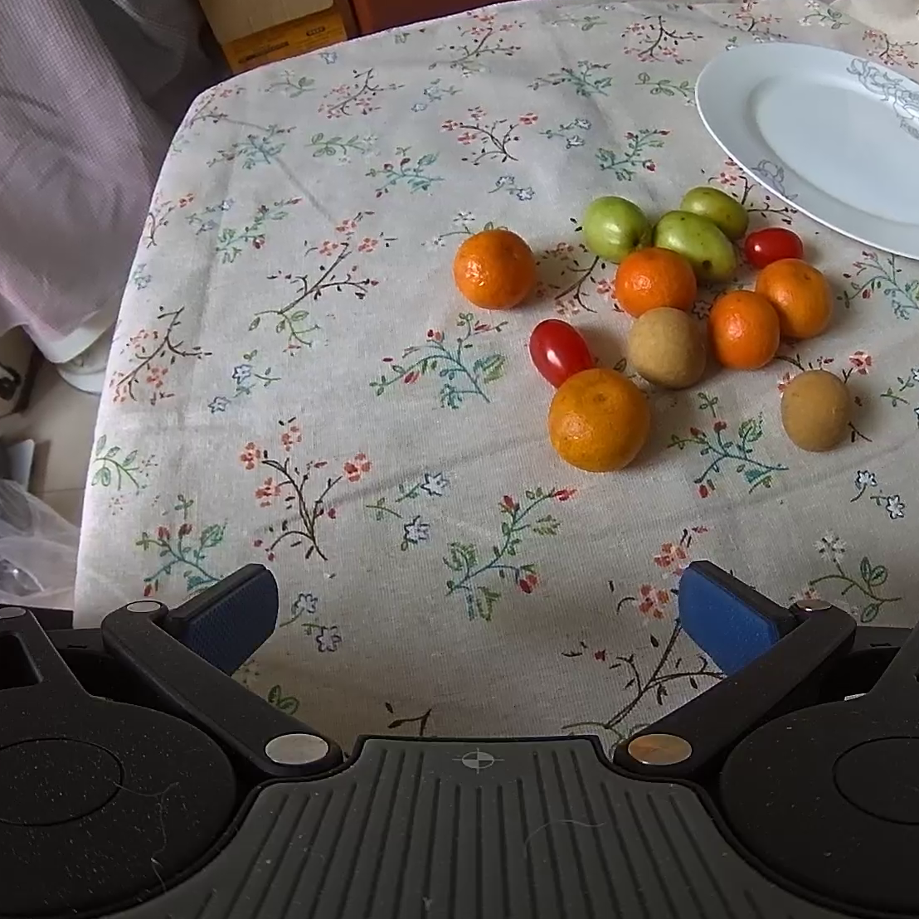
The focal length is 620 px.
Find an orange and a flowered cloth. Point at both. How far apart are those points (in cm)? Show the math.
Orange: pixel (600, 410), depth ≈ 19.4 cm
Flowered cloth: pixel (310, 410), depth ≈ 24.0 cm
Offset across the image ≈ 10.6 cm
Depth offset = 24.0 - 19.4 = 4.6 cm
Distance = √(offset across the image² + depth offset²) = √(10.6² + 4.6²) = 11.6 cm
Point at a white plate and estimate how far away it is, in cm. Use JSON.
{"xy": [853, 143], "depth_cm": 28.3}
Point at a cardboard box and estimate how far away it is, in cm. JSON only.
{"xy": [269, 9], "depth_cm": 45.4}
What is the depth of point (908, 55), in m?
0.331
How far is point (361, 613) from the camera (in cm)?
19.7
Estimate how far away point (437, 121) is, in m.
0.331
